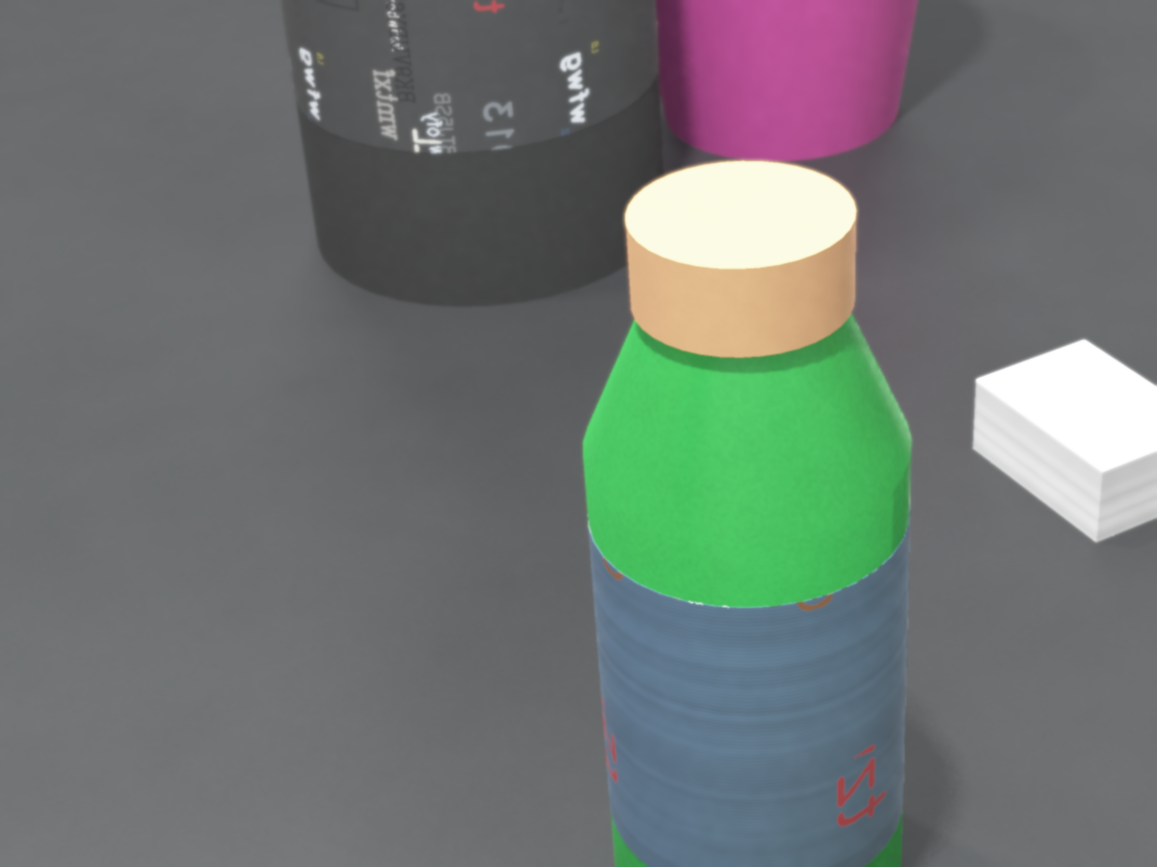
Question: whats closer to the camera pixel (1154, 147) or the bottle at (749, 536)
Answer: The bottle at (749, 536) is the nearer one.

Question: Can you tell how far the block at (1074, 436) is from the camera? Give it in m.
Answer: It's 0.407 meters away.

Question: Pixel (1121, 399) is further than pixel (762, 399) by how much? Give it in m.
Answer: 0.142 meters.

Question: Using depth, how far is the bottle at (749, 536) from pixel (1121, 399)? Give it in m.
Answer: It's about 0.164 meters.

